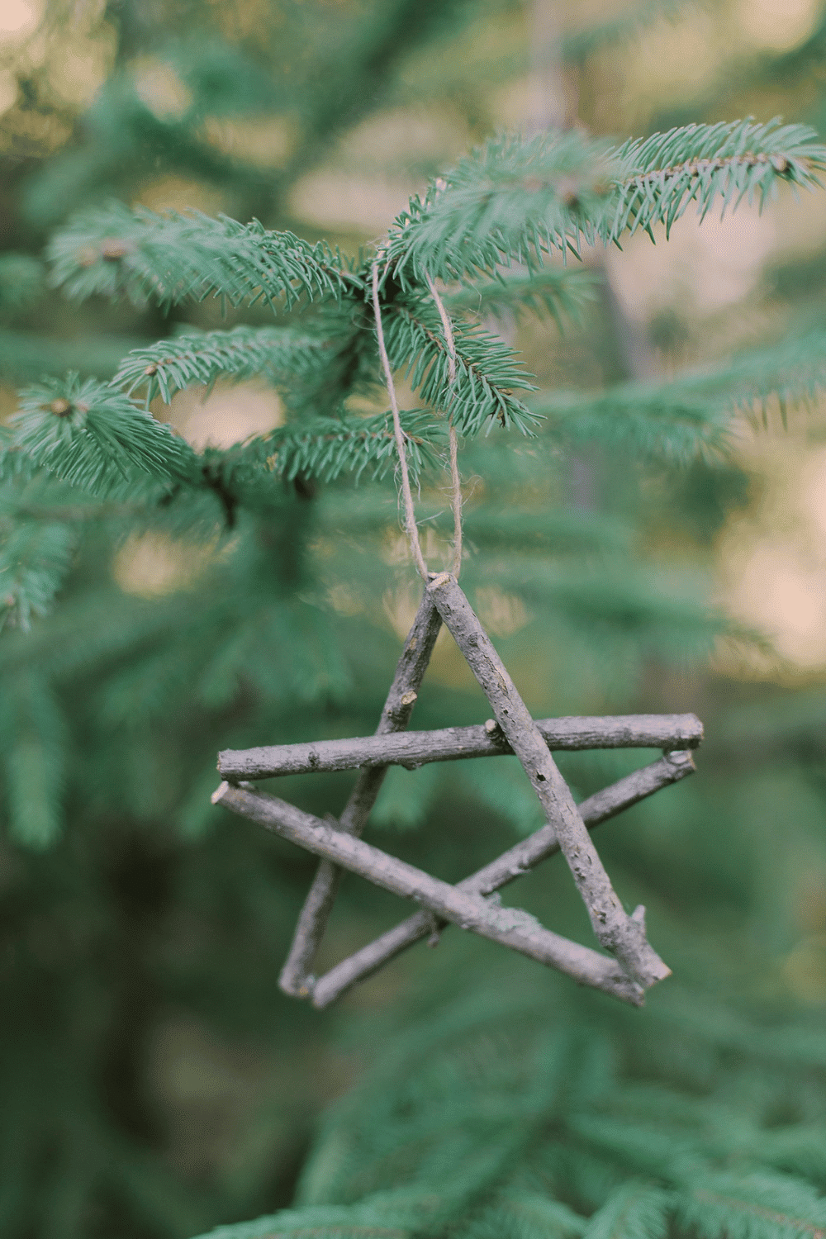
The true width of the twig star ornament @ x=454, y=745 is 14.3 cm.
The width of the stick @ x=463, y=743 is 0.8 cm.
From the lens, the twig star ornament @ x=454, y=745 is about 25.5 cm away.
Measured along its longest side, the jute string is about 8.4 cm.
